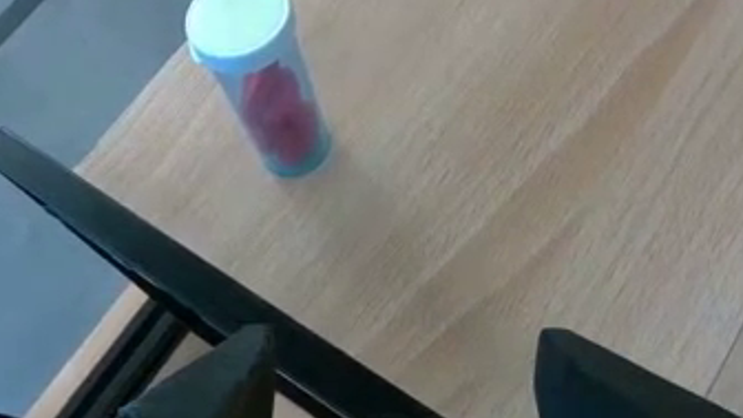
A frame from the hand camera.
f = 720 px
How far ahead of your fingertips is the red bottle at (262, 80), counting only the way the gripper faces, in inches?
3.3 in
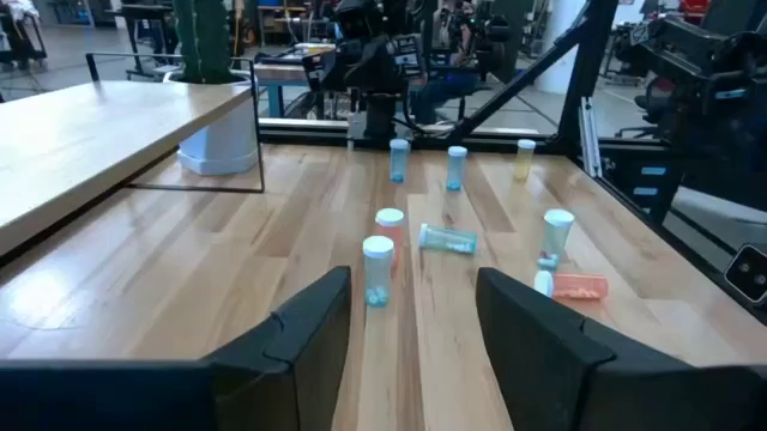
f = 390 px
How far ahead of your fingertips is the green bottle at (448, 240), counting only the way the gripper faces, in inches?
12.0 in
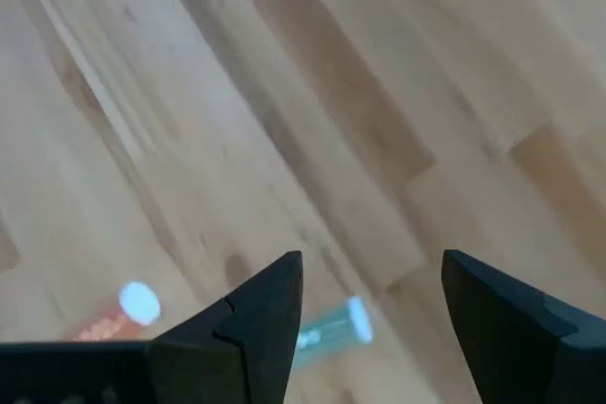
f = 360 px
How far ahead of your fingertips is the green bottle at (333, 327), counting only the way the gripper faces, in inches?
3.8 in
